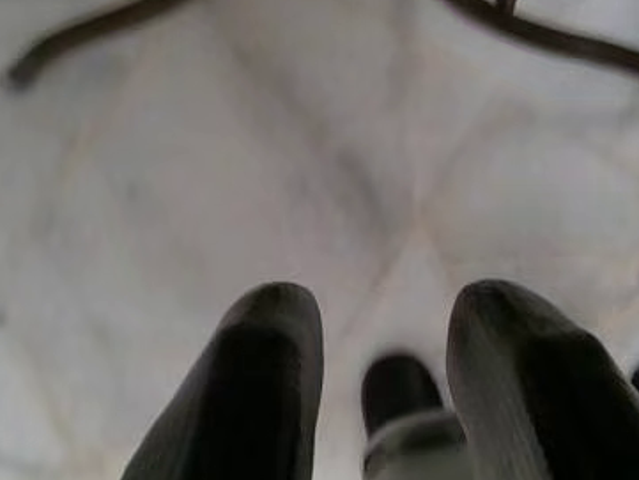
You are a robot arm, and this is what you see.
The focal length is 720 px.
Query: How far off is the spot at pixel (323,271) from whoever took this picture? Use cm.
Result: 65.9 cm
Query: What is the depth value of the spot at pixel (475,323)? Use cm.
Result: 8.9 cm
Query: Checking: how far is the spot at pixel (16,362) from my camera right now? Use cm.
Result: 67.5 cm
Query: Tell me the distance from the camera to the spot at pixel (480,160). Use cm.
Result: 65.7 cm
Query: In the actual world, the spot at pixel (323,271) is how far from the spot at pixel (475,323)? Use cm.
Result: 57.1 cm
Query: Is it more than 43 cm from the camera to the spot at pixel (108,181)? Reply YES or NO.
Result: YES
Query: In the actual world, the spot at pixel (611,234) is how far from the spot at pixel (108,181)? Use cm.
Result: 46.6 cm
